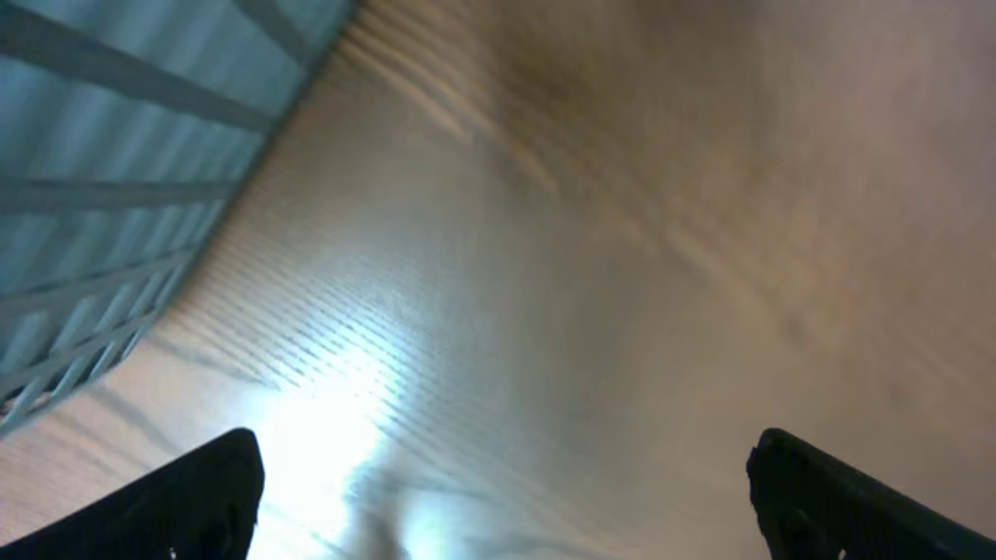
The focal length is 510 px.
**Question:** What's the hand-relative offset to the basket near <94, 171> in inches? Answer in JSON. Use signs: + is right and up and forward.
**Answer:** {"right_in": -4.3, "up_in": 1.5, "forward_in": 2.6}

